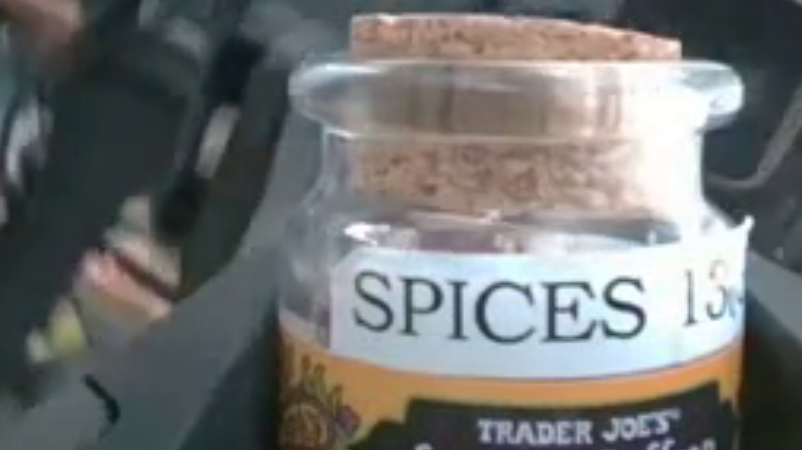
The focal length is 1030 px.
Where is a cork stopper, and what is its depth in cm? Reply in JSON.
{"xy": [524, 118], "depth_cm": 7.1}
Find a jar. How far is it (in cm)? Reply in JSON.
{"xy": [511, 248], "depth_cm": 7.1}
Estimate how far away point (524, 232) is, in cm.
7.2
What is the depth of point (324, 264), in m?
0.075
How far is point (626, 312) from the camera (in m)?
0.071
